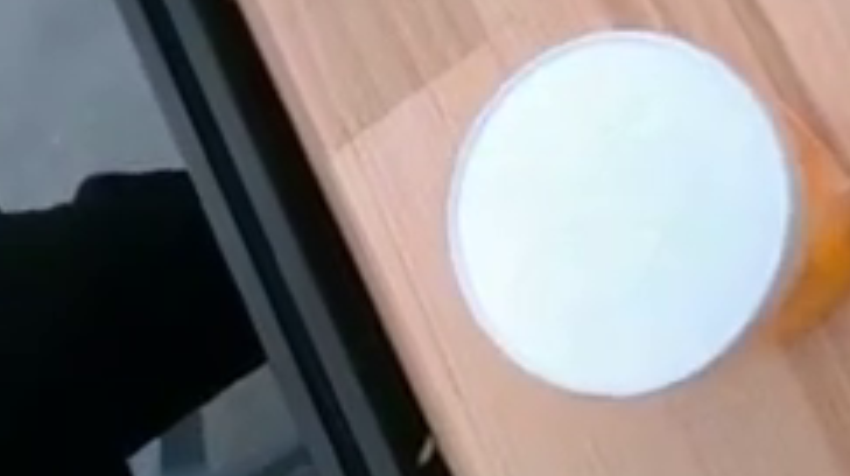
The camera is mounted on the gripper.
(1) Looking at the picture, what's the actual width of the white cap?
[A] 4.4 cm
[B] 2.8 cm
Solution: A
